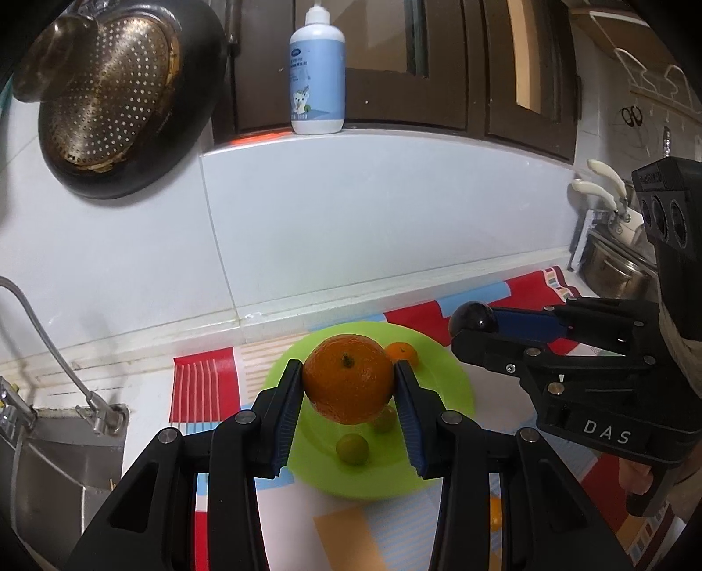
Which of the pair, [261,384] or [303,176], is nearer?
[303,176]

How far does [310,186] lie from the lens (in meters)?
0.26

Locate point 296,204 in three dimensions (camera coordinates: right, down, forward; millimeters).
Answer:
(-54, -98, 266)

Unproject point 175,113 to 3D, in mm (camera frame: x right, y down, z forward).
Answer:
(-142, -151, 148)

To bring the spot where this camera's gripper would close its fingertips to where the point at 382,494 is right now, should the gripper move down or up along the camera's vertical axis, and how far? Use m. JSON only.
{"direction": "down", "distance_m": 0.123}

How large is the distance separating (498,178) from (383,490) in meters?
0.41

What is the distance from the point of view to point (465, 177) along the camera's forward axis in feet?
1.01

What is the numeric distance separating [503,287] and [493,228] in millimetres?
107

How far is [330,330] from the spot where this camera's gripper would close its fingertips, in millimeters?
203

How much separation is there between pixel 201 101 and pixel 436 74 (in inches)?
12.38

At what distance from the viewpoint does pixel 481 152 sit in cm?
29.1

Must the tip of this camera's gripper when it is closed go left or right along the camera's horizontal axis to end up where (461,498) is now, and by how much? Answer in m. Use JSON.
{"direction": "right", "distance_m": 0.026}

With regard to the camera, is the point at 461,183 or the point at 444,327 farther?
the point at 444,327

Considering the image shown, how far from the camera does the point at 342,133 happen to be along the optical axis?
0.825 feet

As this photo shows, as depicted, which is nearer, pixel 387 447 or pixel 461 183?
pixel 387 447

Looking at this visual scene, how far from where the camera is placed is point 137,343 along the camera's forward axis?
0.28 meters

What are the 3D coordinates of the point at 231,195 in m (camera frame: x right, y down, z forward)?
(-0.117, -0.103, 0.238)

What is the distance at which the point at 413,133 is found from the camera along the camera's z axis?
0.930ft

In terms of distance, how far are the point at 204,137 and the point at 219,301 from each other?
0.620ft

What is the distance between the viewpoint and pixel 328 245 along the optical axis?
30.6 centimetres

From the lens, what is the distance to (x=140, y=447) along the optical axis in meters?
0.20

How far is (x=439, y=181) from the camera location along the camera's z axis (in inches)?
11.82

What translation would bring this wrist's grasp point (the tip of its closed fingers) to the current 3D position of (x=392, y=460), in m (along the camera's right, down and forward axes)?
(0.040, 0.111, 0.078)

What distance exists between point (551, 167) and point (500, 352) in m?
0.46

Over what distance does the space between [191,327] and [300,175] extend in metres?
0.23
